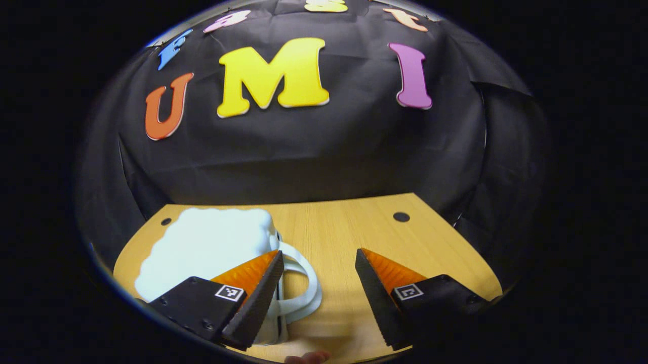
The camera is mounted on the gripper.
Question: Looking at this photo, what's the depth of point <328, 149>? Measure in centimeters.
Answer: 44.2 centimeters

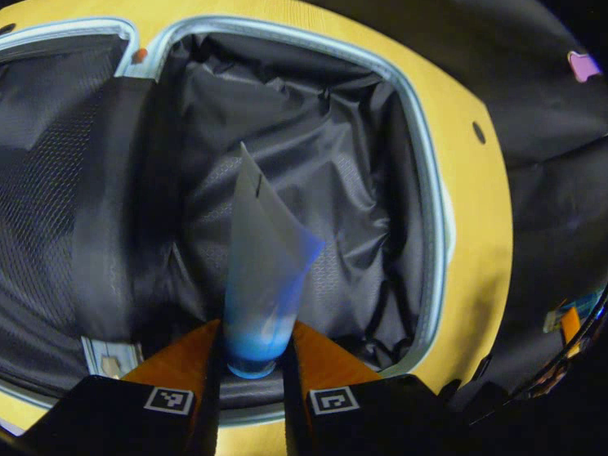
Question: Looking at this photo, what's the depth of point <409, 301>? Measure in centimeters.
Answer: 20.6 centimeters

